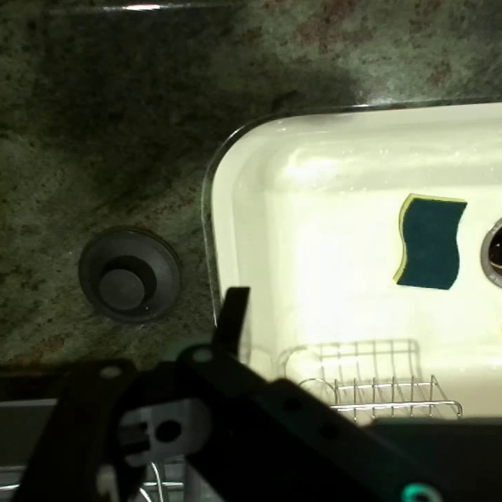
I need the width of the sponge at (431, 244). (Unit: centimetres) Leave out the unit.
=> 7.1
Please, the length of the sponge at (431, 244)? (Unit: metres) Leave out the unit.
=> 0.120
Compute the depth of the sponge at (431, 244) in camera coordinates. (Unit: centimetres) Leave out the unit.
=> 64.8
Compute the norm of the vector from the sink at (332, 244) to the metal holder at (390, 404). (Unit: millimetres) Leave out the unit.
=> 231
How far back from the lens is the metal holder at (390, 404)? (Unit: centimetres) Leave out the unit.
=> 68.4
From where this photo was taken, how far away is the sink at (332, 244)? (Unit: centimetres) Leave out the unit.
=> 64.5
